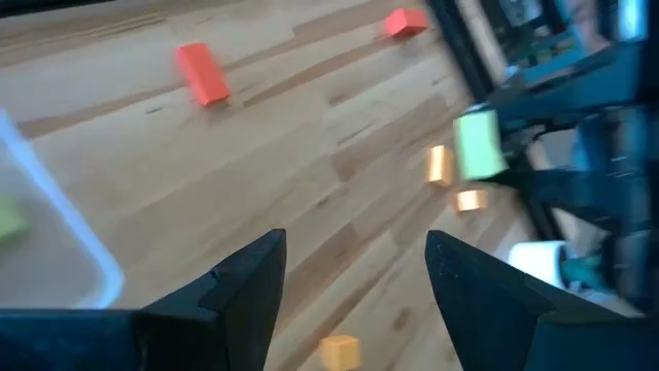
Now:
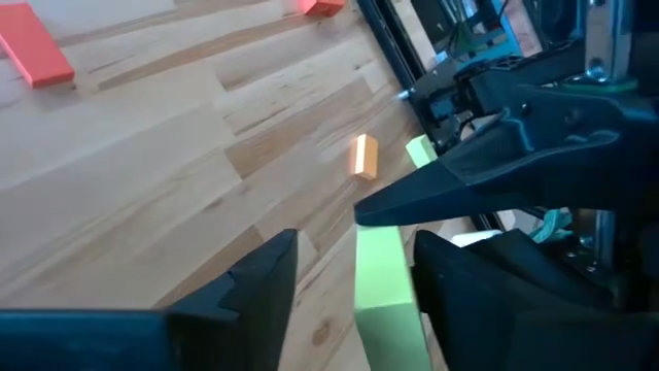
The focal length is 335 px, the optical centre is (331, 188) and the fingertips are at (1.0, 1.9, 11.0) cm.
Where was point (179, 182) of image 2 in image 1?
[297, 183]
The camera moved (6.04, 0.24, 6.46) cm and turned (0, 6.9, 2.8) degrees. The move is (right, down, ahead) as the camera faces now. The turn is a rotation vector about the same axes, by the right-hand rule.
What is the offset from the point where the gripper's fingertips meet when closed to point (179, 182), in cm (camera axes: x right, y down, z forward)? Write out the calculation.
Match in image 1: (297, 183)
Lens distortion: small
Corrected for the turn = (297, 183) rotated by (0, -6.9, -2.8) degrees = (255, 186)
Parallax in x = 255 - 179 = 76 px
Pixels from centre = 255 - 331 = -76 px
Depth = (focal length · move right - pixels from centre · move ahead) / parallax = (335 · 6.04 - (-76) · 6.46) / 76 = (2023.4 - (-490.96)) / 76 = 2514.36 / 76 = 33.1 cm
Right of the camera ≈ -15.1 cm
Down from the camera ≈ -0.5 cm
Offset = (right, down, depth) - fingertips = (-15.1, -0.5, 33.1) - (1.0, 1.9, 11.0) = (-16.1, -2.4, 22.1) cm
Is that point where the fingertips would close? no
